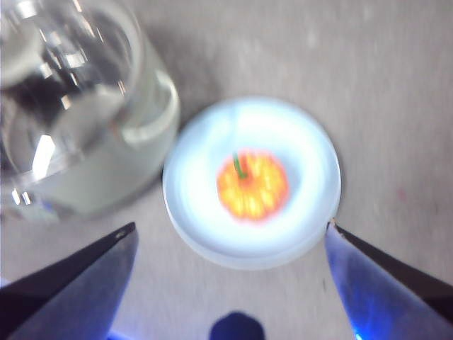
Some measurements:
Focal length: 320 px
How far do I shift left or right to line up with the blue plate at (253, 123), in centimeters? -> Around 2.8 cm to the right.
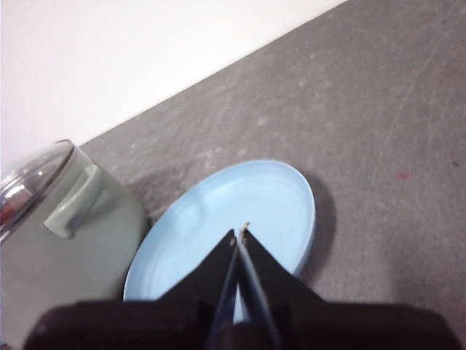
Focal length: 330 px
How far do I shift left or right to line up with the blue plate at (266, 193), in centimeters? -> Around 2.9 cm to the right.
